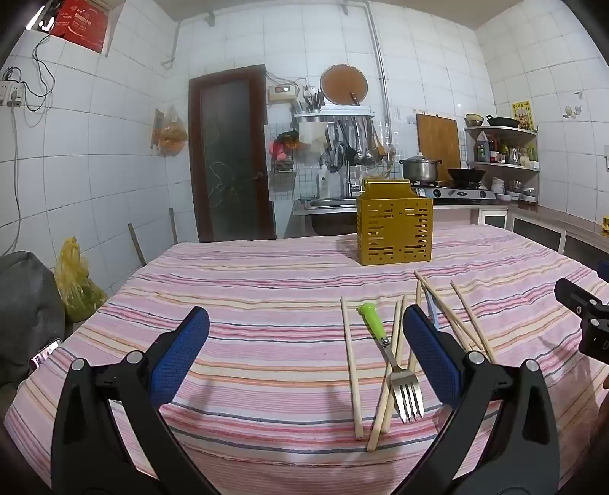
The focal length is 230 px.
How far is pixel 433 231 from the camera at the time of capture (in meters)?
0.613

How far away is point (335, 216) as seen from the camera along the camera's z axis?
1.281m

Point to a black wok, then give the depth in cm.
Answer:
(466,175), 132.7 cm

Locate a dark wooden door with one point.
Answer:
[232, 152]

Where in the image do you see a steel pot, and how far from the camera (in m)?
(421, 168), 1.317 m

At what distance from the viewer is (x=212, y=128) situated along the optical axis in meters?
1.617

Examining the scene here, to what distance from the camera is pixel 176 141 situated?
5.113 feet

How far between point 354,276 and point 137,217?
1535 millimetres

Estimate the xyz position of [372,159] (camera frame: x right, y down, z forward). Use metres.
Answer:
(0.497, -0.613, 1.609)

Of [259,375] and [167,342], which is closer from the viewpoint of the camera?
[167,342]

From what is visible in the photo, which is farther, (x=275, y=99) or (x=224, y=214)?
(x=224, y=214)

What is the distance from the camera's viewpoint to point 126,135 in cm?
111.0

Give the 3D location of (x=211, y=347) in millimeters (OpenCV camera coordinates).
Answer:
(-108, 122, 237)

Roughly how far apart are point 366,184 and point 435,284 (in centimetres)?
26.2

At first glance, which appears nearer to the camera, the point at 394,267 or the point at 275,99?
the point at 394,267

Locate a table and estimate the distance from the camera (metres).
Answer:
[236, 289], 0.376 metres

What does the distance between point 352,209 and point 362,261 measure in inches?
30.50

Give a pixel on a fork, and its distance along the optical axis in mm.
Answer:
[404,382], 170 mm

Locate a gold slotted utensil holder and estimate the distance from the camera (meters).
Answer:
[394,229], 0.435 meters

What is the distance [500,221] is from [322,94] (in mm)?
1615

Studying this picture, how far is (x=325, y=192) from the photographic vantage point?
5.545ft

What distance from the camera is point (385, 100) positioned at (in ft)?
5.071

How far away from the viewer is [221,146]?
1.663 meters
